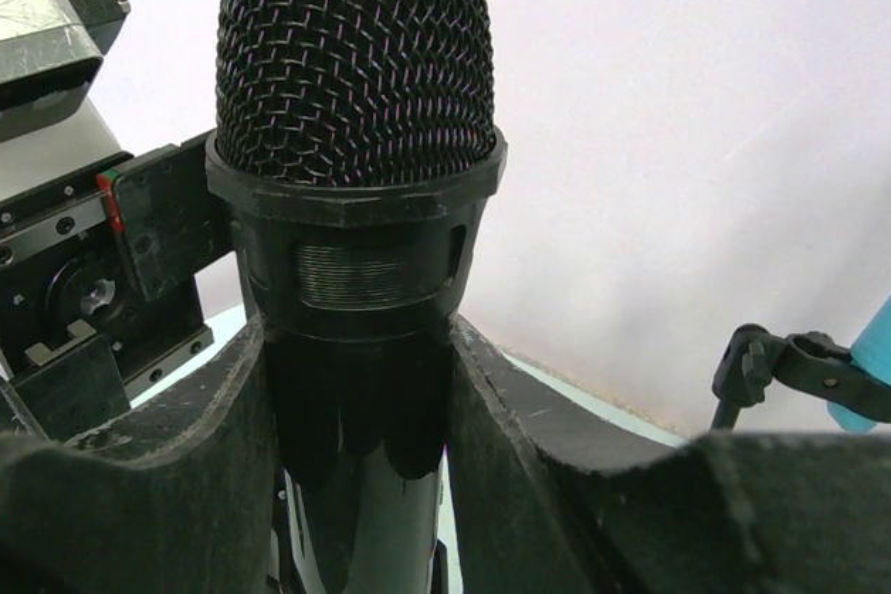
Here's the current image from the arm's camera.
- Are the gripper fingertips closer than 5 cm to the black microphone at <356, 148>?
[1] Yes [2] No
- 2
